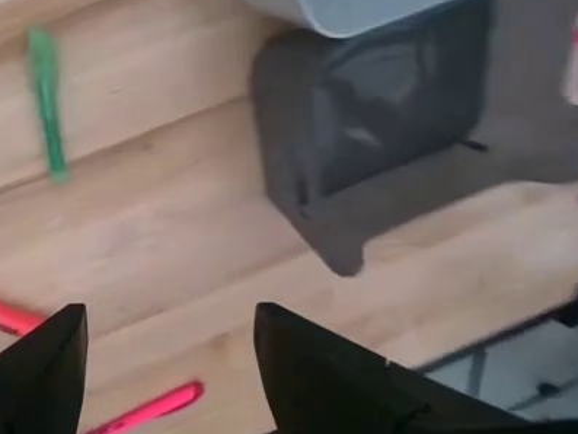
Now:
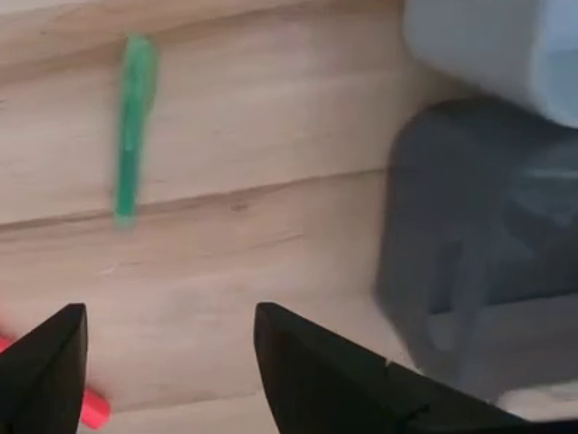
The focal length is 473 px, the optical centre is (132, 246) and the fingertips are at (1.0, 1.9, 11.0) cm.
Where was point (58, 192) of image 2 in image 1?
[2, 165]
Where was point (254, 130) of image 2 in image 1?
[143, 83]
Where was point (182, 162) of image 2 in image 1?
[93, 120]
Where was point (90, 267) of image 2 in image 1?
[40, 221]
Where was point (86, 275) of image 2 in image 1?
[38, 229]
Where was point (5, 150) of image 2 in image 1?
out of view
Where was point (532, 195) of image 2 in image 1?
[328, 91]
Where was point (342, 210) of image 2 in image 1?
[226, 133]
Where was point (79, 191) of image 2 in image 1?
[18, 160]
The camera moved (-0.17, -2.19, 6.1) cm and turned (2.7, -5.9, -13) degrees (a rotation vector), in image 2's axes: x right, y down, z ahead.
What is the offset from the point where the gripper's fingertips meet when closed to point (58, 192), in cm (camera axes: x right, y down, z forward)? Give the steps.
Same point in image 1: (2, 165)
Lens distortion: small
With the camera's turn undone = (2, 165) rotated by (-2.7, 5.9, 13) degrees = (72, 168)
Disparity in y = 168 - 192 = -24 px
Pixels from centre = 168 - 246 = -78 px
Depth = (focal length * move down - pixels from centre * move ahead) / disparity = (473 * (-2.19) - (-78) * 6.1) / (-24) = (-1035.87 - (-475.8)) / (-24) = -560.07 / (-24) = 23.3 cm
Right of the camera = (x - centre x) * depth / focal length = (58 - 132) * 23.3 / 473 = -3.6 cm
Down from the camera = (y - centre y) * depth / focal length = (192 - 246) * 23.3 / 473 = -2.7 cm
Offset = (right, down, depth) - fingertips = (-3.6, -2.7, 23.3) - (1.0, 1.9, 11.0) = (-4.6, -4.6, 12.3) cm
Is that point where the fingertips would close? no
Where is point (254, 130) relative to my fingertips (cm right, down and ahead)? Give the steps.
Same point in image 1: (143, 83)
Lens distortion: small
With the camera's turn undone = (143, 83) rotated by (-2.7, 5.9, 13) degrees = (225, 118)
Disparity in x = 225 - 254 = -29 px
Pixels from centre = 225 - 132 = 93 px
Depth = (focal length * move right - pixels from centre * move ahead) / disparity = (473 * (-0.17) - 93 * 6.1) / (-29) = (-80.41 - 567.3) / (-29) = -647.71 / (-29) = 22.3 cm
Right of the camera = (x - centre x) * depth / focal length = (254 - 132) * 22.3 / 473 = 5.8 cm
Down from the camera = (y - centre y) * depth / focal length = (130 - 246) * 22.3 / 473 = -5.5 cm
Offset = (right, down, depth) - fingertips = (5.8, -5.5, 22.3) - (1.0, 1.9, 11.0) = (4.8, -7.4, 11.3) cm
Is that point where the fingertips would close? no
